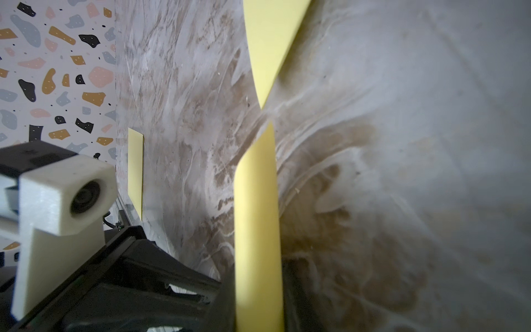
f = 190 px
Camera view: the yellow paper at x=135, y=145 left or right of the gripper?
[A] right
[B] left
B

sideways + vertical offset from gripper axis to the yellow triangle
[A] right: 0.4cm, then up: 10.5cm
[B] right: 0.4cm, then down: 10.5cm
A

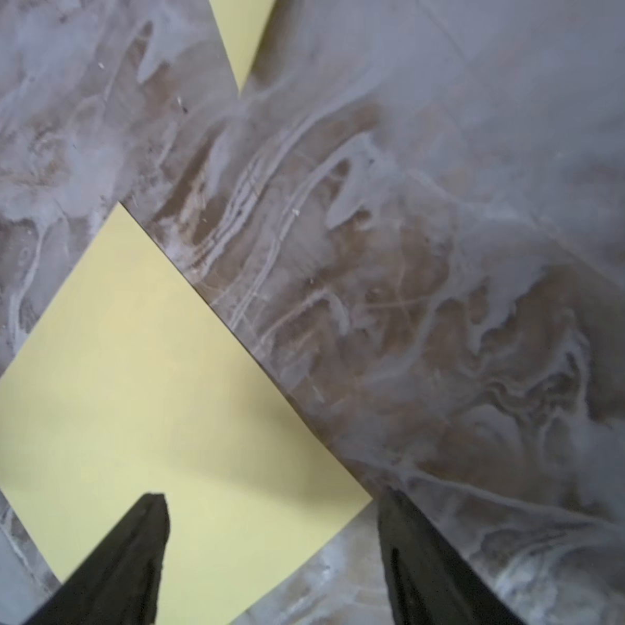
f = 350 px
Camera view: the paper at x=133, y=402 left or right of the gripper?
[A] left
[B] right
A

